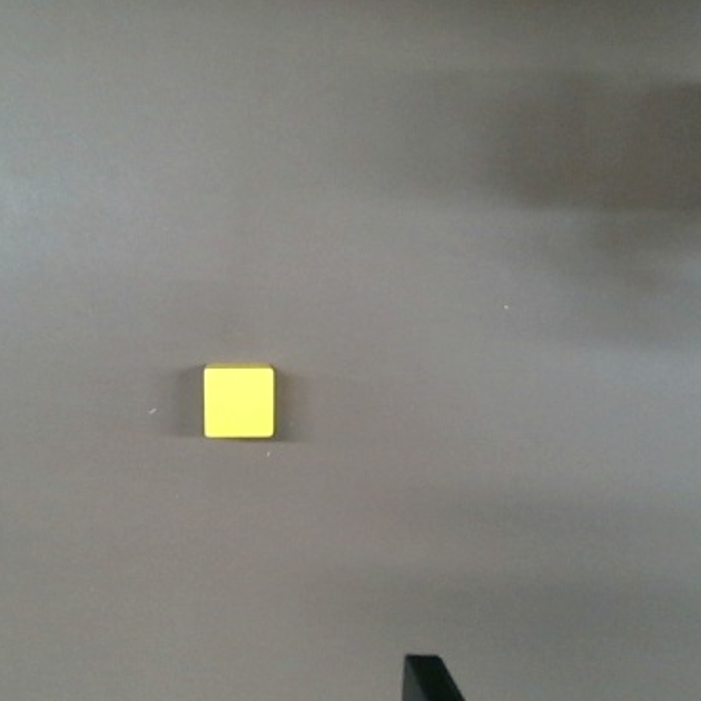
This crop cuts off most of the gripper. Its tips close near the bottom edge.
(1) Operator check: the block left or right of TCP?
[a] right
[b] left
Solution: a
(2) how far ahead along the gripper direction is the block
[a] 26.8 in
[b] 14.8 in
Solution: b
